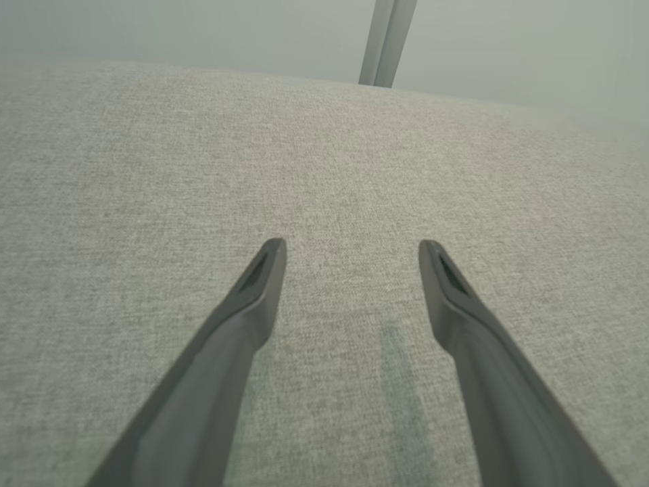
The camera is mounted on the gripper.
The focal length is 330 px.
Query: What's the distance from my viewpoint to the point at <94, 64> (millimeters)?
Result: Roughly 243 millimeters.
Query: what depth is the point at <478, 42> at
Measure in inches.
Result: I'd estimate 23.2 inches.
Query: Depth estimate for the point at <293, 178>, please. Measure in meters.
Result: That's 0.175 meters.
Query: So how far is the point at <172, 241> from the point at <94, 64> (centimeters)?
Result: The distance is about 20.5 centimeters.
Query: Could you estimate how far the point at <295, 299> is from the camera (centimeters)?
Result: It's 12.6 centimeters away.
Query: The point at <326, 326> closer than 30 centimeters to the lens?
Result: yes
